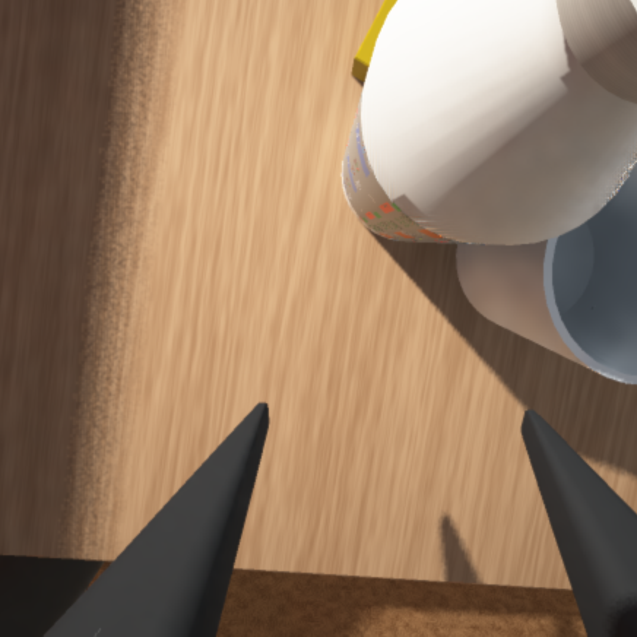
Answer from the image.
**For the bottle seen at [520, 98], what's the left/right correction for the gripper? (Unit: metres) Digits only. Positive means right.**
0.018

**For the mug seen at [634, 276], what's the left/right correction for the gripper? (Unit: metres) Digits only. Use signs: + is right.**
0.117

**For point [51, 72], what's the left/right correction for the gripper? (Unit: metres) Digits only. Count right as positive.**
-0.159

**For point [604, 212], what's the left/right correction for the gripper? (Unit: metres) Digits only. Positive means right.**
0.108

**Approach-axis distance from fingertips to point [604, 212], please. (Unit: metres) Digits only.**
0.128

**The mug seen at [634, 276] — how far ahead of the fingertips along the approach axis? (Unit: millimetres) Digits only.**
102

